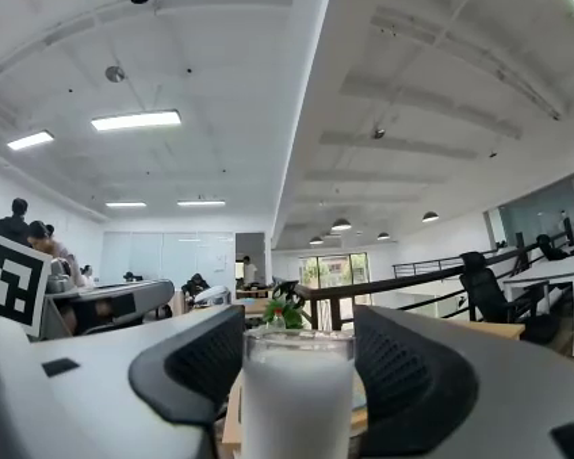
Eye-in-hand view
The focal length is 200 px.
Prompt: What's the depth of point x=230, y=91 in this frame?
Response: ~2.59 m

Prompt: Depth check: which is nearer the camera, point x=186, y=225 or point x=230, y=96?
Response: Point x=230, y=96

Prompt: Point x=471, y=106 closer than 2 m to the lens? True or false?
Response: False

